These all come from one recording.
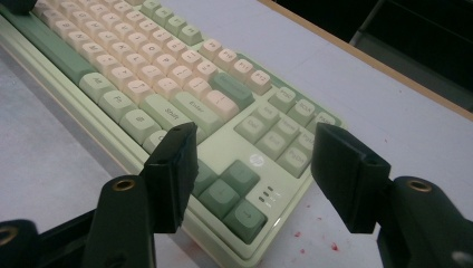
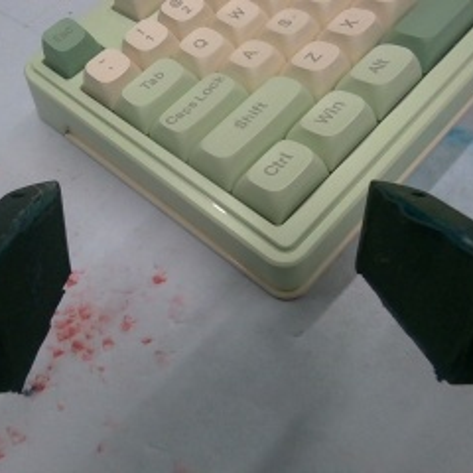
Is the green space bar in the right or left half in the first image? Left.
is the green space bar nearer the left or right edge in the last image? Right.
